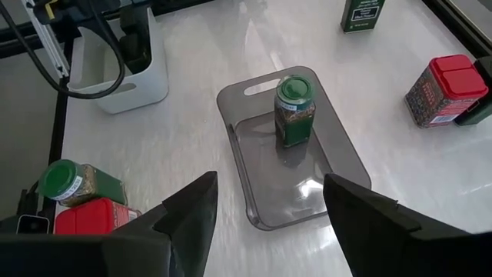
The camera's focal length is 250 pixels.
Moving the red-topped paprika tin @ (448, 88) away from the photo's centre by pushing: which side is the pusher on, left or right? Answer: Left
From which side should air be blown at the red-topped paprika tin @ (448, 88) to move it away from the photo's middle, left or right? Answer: Left
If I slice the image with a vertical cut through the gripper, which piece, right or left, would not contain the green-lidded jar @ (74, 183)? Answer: Right
